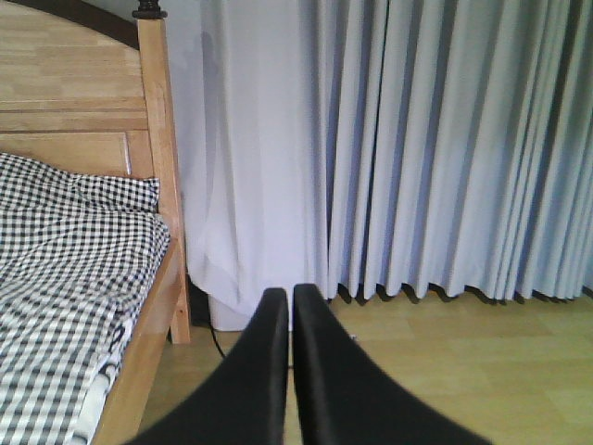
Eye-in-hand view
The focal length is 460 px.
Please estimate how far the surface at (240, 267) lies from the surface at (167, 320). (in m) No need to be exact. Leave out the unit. 0.3
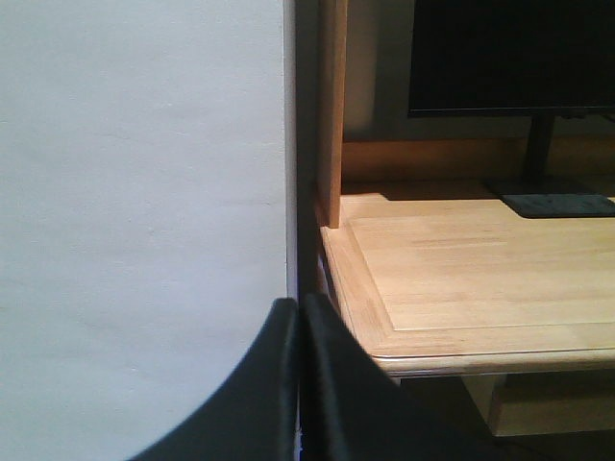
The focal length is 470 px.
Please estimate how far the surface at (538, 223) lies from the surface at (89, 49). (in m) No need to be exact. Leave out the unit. 0.7
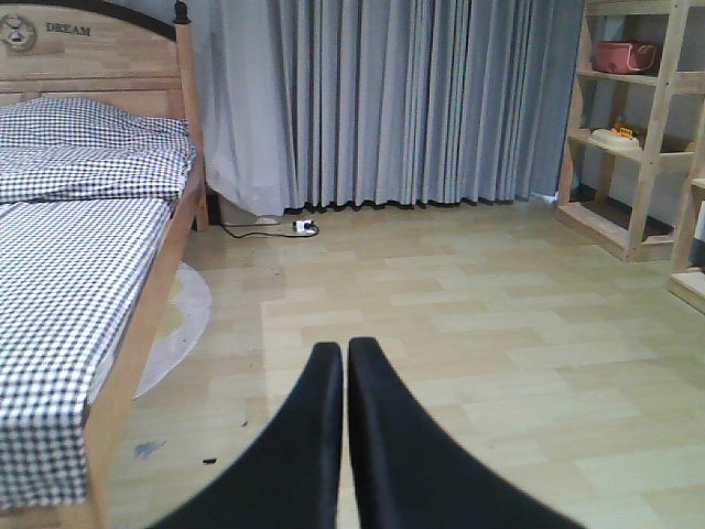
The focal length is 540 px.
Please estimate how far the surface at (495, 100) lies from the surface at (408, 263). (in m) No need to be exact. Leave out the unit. 1.2
